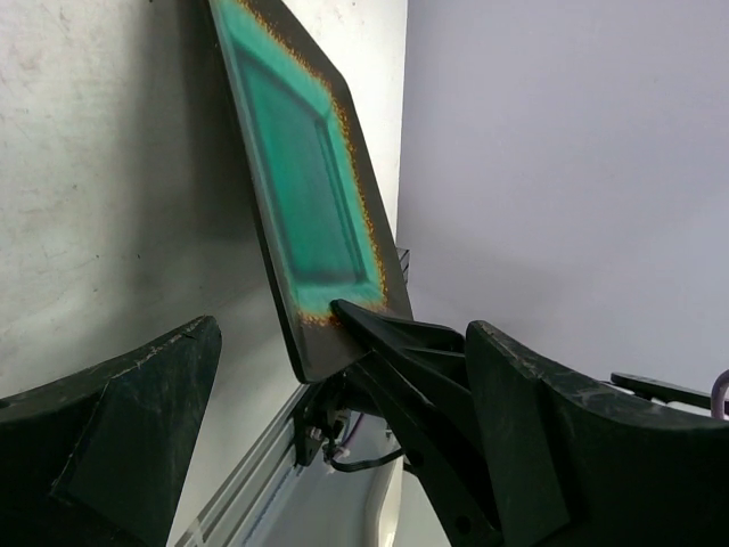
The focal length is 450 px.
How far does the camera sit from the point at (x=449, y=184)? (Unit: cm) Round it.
The depth is 64 centimeters.
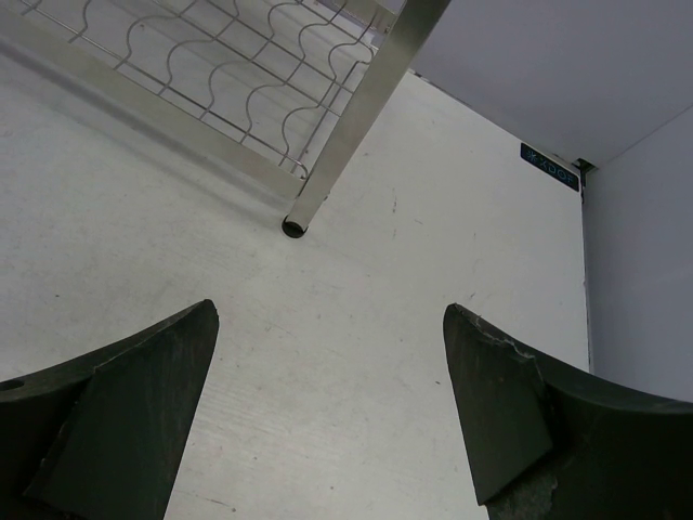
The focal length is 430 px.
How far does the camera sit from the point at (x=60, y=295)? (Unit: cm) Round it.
The depth is 30 centimeters.
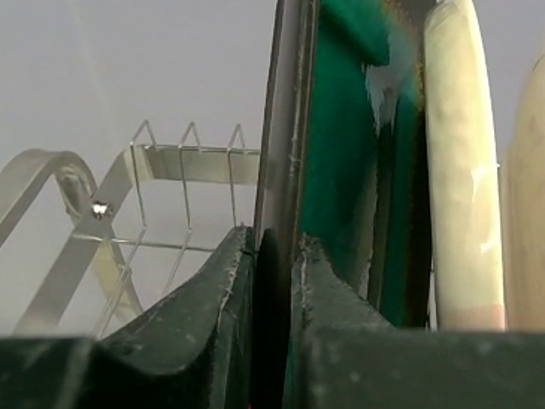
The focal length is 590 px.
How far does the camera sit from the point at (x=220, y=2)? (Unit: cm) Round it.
The depth is 40 centimeters.
